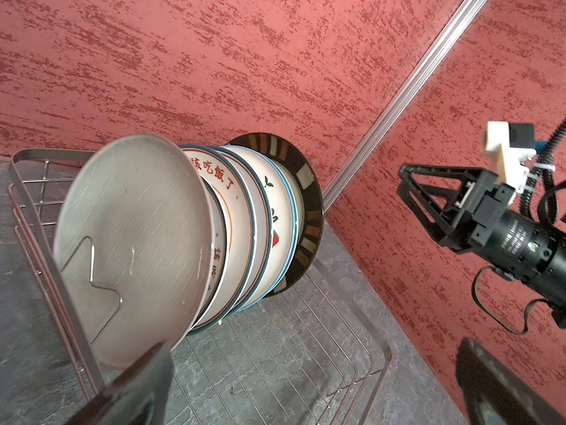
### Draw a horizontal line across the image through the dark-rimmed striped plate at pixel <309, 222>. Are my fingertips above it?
no

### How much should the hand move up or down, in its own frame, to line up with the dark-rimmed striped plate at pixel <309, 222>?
12 centimeters down

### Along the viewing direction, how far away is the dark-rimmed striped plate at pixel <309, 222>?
39 centimeters

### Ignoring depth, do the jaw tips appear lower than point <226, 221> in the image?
yes

